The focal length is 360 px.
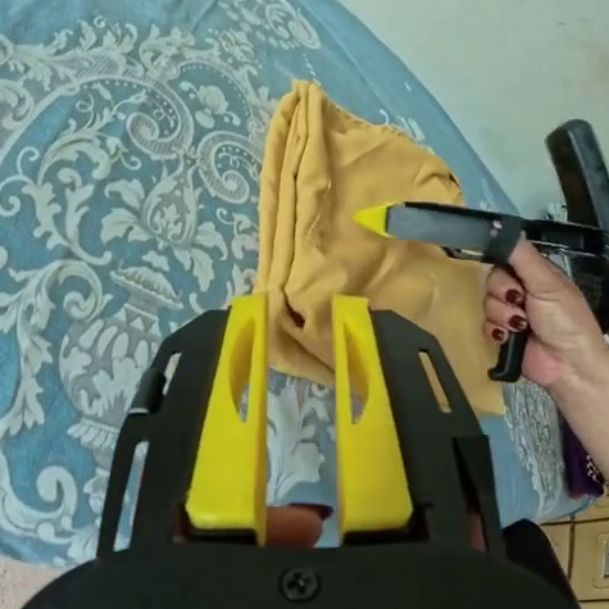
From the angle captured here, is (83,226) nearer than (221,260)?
Yes

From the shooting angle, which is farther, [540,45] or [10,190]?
[540,45]

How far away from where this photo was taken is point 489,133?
0.969 meters

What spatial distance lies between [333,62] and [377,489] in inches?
24.98

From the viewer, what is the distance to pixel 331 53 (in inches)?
20.81

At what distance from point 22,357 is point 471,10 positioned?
3.504 feet

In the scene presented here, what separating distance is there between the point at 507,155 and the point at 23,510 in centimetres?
134.4

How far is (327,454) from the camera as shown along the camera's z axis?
245mm

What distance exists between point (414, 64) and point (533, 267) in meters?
0.880

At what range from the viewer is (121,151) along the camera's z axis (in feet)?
0.718

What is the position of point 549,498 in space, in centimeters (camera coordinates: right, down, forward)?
(49.9, 39.0, 56.5)

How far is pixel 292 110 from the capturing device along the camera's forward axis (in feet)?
1.142

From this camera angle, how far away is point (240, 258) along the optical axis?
261 mm

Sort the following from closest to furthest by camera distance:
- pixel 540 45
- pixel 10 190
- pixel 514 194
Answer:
pixel 10 190
pixel 540 45
pixel 514 194

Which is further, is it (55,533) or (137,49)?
(137,49)

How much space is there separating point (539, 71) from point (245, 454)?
1176mm

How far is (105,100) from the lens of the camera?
22.2 centimetres

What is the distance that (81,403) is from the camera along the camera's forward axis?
0.155 meters

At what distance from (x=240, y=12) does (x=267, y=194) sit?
33.0cm

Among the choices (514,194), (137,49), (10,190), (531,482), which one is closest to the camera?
(10,190)

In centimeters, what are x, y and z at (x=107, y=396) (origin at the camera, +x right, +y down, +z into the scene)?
(-10.1, 4.7, 16.5)

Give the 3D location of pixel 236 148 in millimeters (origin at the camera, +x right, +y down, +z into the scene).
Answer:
(-60, -140, 301)

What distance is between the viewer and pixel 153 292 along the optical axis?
205 mm
